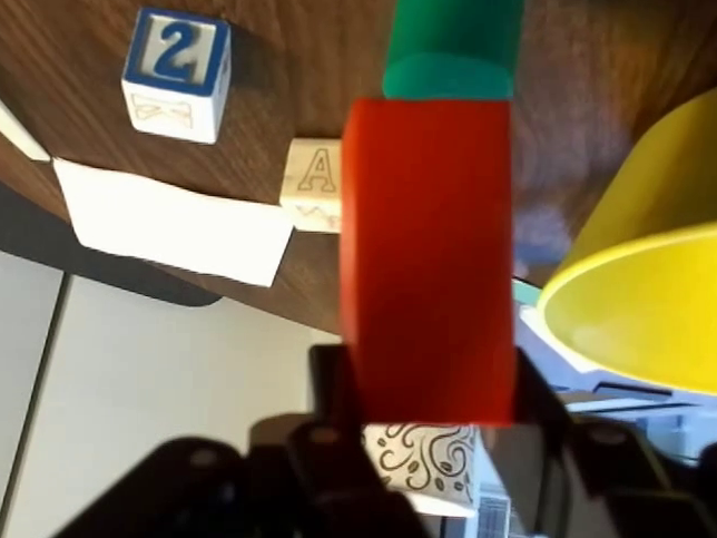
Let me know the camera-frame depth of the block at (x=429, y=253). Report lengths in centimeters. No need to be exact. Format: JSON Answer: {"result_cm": 15}
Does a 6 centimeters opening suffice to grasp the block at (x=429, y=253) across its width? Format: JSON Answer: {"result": true}
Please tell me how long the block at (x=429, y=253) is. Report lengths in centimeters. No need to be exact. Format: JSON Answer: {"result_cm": 6}
